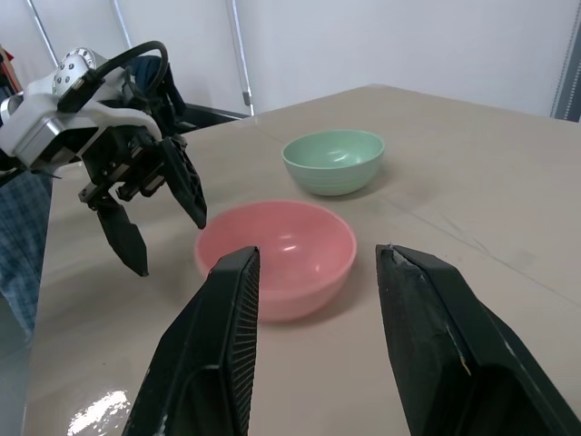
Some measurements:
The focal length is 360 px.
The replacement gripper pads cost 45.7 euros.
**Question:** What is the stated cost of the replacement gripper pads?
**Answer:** 45.7 euros

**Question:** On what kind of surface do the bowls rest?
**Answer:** The bowls rest on a smooth beige tabletop.

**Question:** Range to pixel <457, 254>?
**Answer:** Pixel <457, 254> sits about 32.9 cm away.

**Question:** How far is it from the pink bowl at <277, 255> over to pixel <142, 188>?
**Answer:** Close to 13.3 cm.

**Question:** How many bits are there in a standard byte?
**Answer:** Eight bits

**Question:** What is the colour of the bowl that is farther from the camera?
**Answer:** The farther bowl is pale green.

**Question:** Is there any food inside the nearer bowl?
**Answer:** No, there is not.

